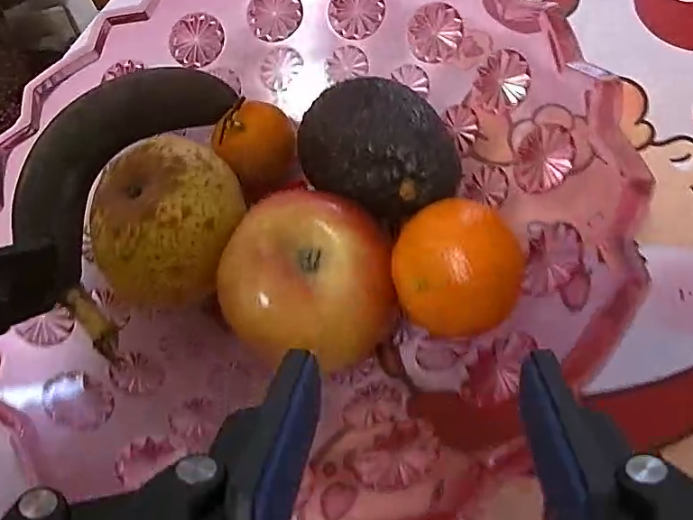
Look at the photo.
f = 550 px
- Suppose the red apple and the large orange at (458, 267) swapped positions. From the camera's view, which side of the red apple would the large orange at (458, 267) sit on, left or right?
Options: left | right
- left
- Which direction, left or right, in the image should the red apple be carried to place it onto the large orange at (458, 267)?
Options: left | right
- right
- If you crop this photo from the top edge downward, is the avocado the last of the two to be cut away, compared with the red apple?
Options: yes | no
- no
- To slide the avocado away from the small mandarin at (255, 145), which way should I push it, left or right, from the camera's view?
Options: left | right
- right
